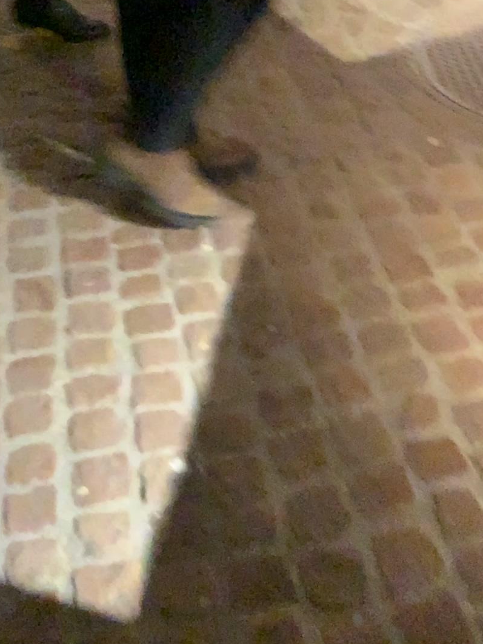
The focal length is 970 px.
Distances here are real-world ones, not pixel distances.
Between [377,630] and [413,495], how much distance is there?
251 mm

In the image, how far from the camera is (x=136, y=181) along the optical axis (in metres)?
2.15

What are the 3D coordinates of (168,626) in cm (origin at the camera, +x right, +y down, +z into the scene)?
(-11, 44, 146)

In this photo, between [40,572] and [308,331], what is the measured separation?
0.66 meters

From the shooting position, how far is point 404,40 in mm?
2680

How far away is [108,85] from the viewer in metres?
2.48

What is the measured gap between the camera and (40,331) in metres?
1.88

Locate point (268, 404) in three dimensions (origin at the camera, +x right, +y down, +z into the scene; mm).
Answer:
(48, 146, 1748)

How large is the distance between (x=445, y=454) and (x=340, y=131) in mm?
986

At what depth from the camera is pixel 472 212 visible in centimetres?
212

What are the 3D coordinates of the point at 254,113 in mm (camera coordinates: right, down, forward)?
(32, -520, 2393)

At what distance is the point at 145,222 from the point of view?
2.10 metres

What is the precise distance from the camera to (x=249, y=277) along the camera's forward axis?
198 cm

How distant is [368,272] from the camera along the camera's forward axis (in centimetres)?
199

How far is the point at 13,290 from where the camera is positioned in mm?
1965
